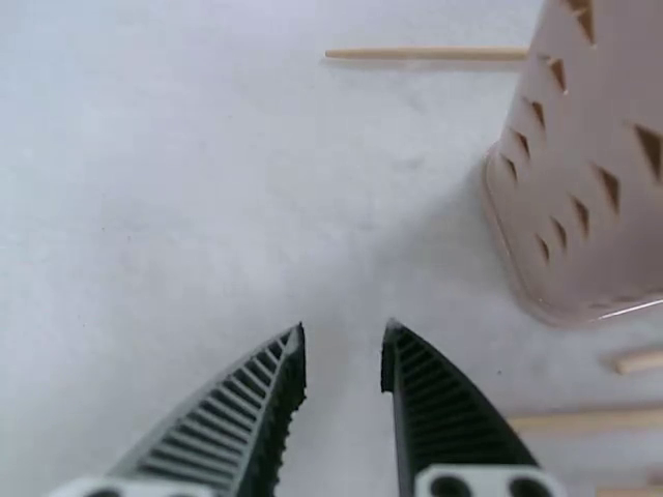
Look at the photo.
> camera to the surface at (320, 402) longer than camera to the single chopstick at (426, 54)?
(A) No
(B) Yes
A
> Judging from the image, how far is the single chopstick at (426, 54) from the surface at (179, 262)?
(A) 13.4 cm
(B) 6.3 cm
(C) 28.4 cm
A
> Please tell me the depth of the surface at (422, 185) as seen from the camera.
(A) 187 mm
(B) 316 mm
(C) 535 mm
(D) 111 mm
A
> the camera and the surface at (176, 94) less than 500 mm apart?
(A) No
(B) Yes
B
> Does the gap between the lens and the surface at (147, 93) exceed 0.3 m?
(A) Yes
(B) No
B
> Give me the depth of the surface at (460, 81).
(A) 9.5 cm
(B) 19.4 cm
B
